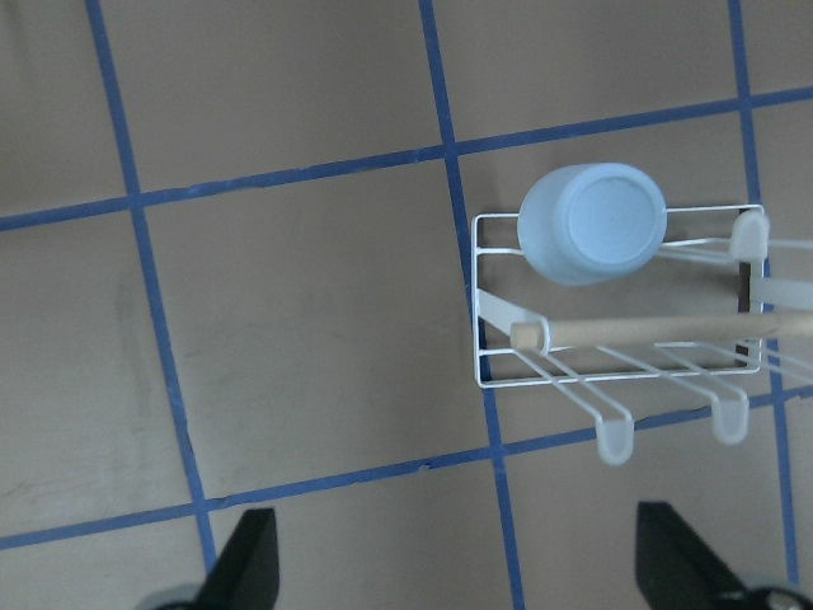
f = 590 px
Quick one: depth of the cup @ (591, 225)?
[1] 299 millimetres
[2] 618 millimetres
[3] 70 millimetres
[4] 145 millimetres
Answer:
[1] 299 millimetres
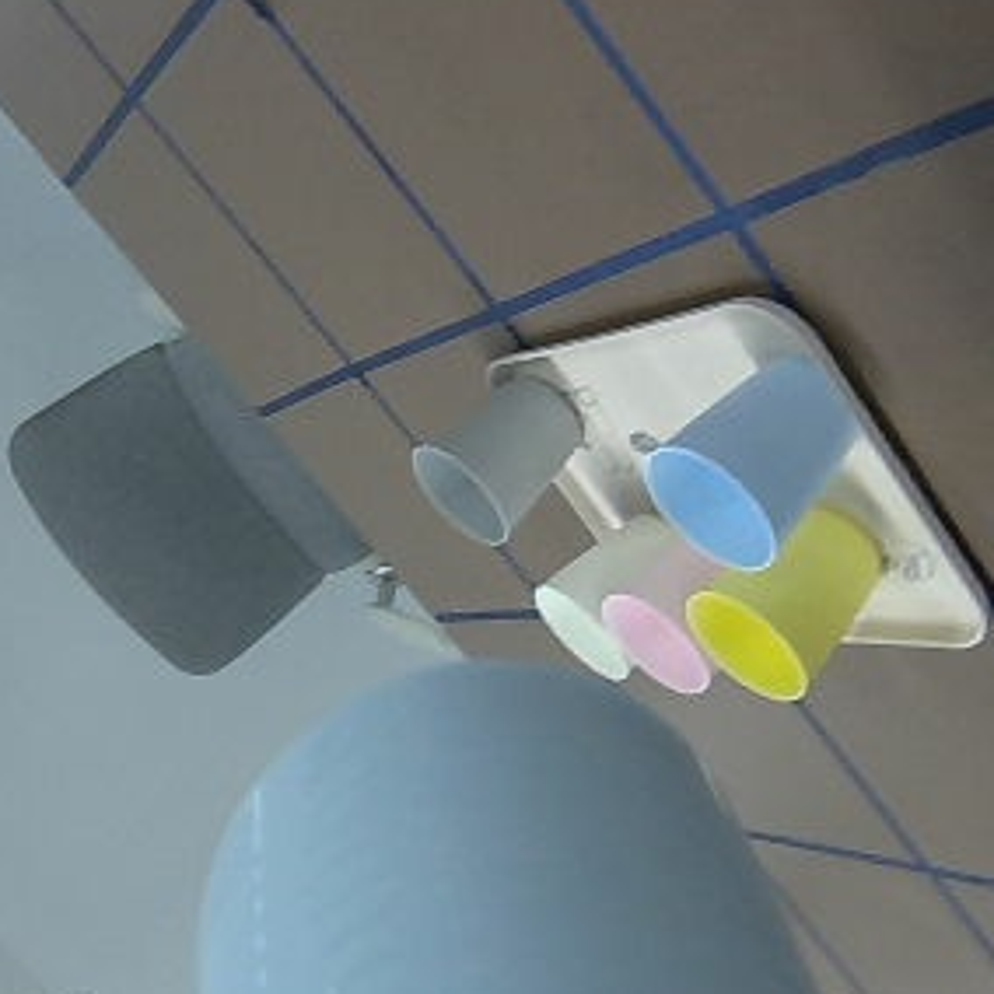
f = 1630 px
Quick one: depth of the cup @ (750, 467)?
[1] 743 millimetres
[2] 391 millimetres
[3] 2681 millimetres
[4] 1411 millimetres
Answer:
[1] 743 millimetres
